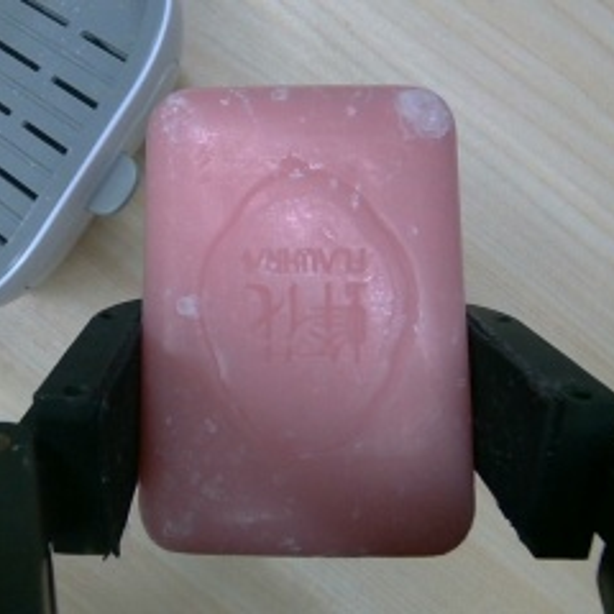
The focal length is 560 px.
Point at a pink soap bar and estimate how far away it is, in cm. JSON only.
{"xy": [308, 446], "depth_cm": 8.4}
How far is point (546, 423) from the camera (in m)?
0.070
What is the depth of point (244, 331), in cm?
8.5
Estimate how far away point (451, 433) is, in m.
0.085
